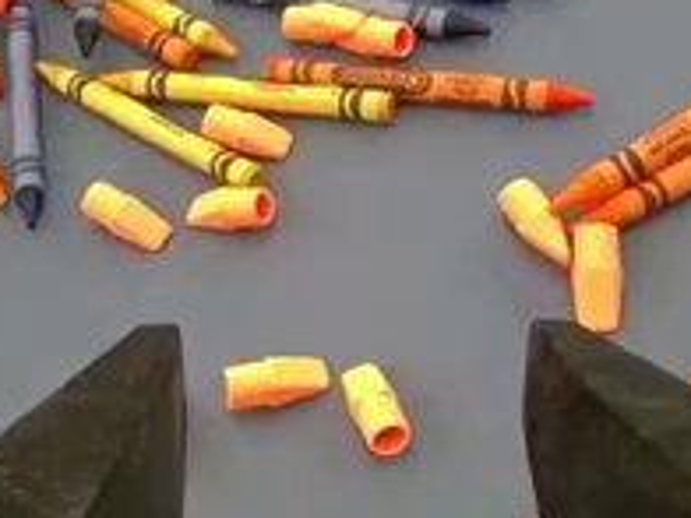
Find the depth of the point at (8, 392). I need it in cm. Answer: 29.5
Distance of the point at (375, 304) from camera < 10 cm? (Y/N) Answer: N
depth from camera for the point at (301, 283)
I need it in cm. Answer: 29.7
